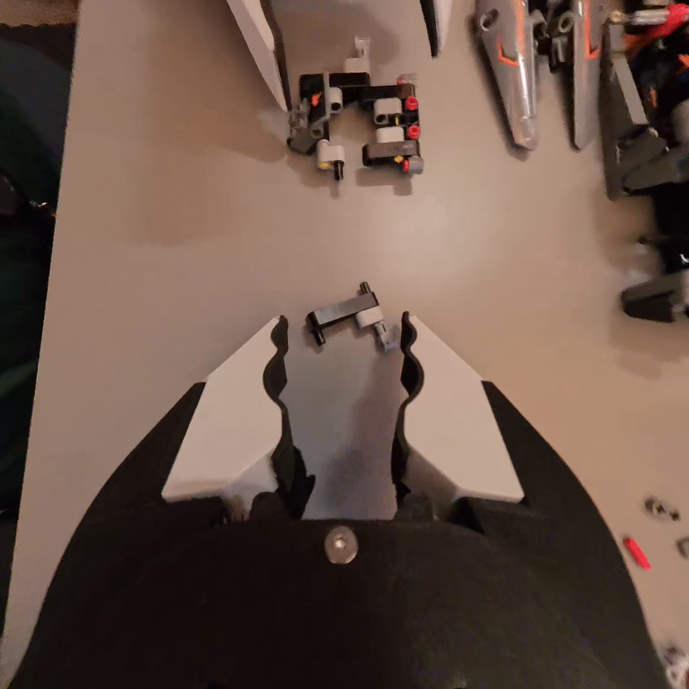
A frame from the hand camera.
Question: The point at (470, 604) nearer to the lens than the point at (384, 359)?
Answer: Yep

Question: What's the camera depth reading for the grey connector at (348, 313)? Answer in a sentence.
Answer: From the lens, the grey connector at (348, 313) is about 15.4 cm away.

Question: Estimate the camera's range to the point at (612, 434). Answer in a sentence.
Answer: As far as I can tell, the point at (612, 434) is 15.6 cm from the camera.

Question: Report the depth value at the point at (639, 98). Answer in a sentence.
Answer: Looking through the camera, the point at (639, 98) is about 15.4 cm away.

